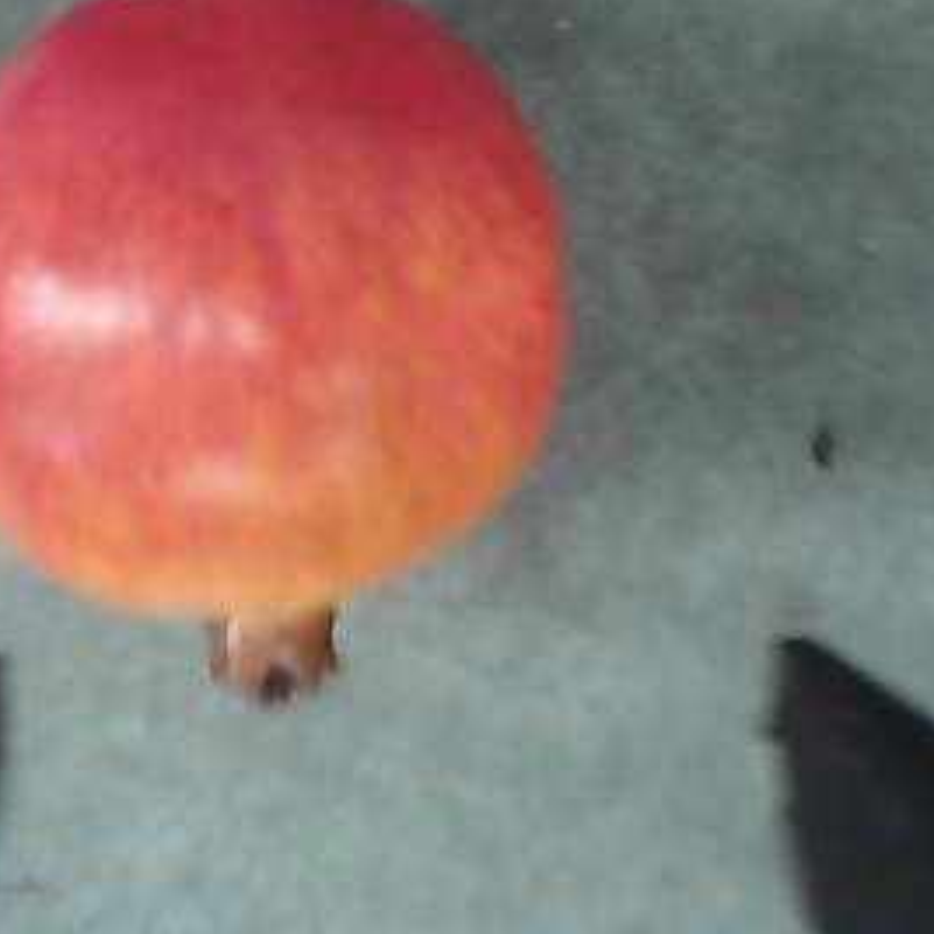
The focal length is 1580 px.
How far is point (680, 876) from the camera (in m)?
0.219
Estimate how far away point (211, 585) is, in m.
0.170
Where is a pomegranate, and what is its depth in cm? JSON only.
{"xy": [239, 271], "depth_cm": 15.8}
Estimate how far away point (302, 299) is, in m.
0.159
